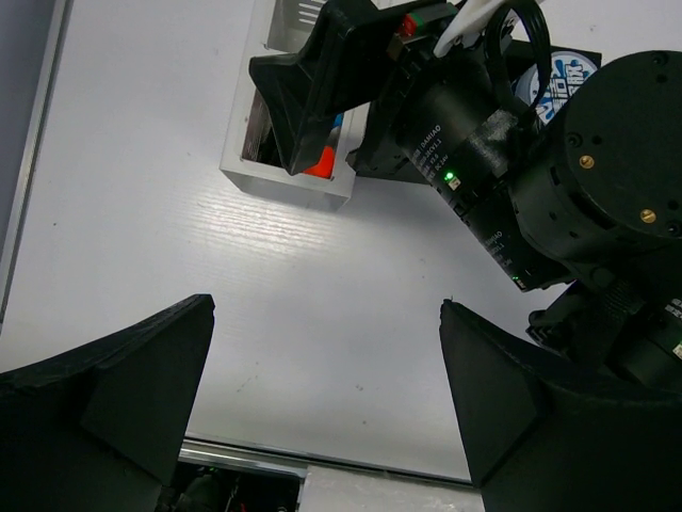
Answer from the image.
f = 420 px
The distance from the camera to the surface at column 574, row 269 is 17.1cm.
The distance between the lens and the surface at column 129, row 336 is 10.1cm.
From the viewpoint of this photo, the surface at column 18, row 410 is 6.1cm away.
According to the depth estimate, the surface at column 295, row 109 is 22.3cm from the camera.
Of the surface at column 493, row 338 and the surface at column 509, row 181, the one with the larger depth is the surface at column 509, row 181.
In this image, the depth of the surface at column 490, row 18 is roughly 17.9cm.
